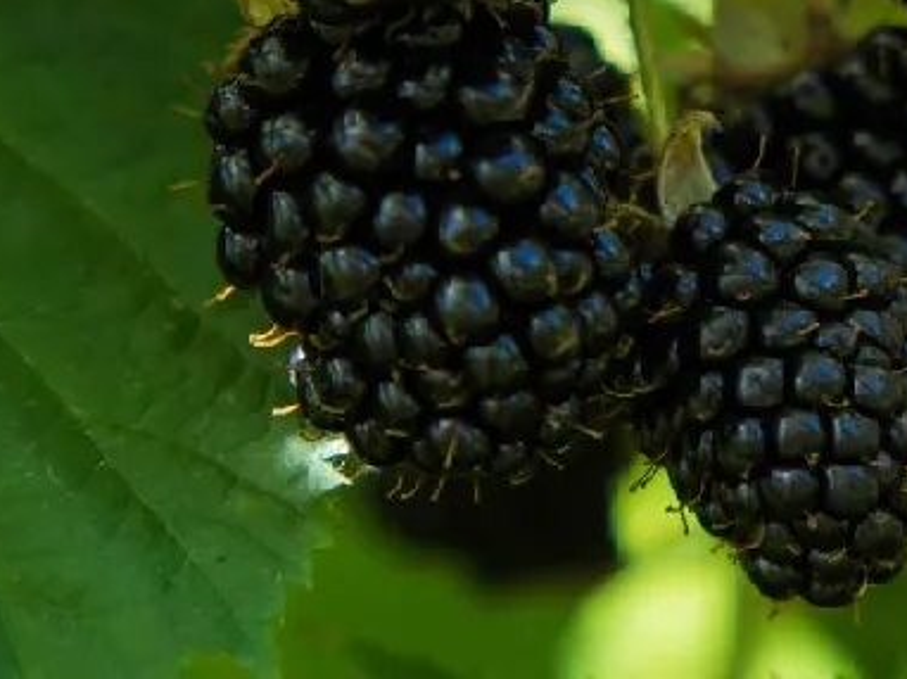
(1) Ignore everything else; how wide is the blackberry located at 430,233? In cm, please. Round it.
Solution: 2 centimetres
